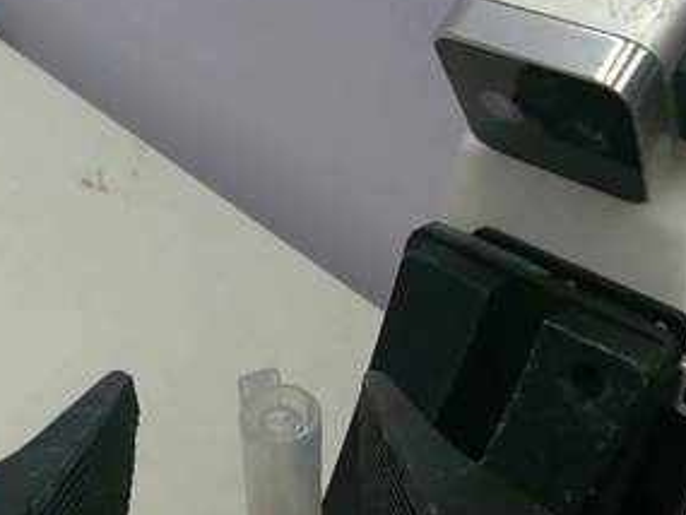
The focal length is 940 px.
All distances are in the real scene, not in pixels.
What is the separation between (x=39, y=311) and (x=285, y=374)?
0.658ft

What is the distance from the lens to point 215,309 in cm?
78.4

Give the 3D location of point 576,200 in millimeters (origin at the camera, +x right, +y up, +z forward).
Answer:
(47, 11, 194)

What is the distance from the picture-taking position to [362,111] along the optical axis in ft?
2.828

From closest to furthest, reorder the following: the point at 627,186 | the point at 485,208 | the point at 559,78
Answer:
the point at 559,78 < the point at 627,186 < the point at 485,208

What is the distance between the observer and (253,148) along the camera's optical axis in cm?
92.2

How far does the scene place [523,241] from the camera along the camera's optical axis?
20.4 cm

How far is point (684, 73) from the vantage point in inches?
6.32

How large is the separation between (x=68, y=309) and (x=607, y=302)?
58.1 centimetres

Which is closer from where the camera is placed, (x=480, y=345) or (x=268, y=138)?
(x=480, y=345)

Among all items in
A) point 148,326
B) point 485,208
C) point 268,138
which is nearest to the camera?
point 485,208

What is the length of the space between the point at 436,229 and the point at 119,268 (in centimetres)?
60.2

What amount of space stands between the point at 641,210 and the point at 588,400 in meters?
0.040

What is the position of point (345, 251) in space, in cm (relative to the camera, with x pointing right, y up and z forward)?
(0.2, 0.5, 92.7)

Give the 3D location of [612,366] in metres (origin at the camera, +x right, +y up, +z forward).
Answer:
(0.048, -0.020, 0.169)

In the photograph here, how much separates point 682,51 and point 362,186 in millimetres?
732

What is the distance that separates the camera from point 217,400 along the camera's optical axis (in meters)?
0.708

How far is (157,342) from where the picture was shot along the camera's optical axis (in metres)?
0.724

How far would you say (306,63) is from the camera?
0.865 metres

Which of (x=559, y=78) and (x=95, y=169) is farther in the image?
(x=95, y=169)

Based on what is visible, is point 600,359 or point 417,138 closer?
point 600,359

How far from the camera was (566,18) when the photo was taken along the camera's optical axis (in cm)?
16.3

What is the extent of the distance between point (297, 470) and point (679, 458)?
0.100 m
